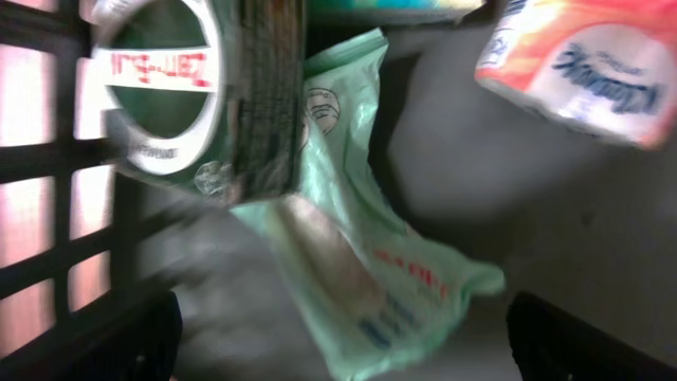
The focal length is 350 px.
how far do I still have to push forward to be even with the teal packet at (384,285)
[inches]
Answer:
It's 0.4 inches.
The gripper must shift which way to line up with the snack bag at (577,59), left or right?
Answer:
Hmm, right.
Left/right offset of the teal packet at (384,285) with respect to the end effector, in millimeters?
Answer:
Estimate: 14 millimeters to the right.
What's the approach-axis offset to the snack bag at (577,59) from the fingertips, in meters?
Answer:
Around 0.030 meters forward.
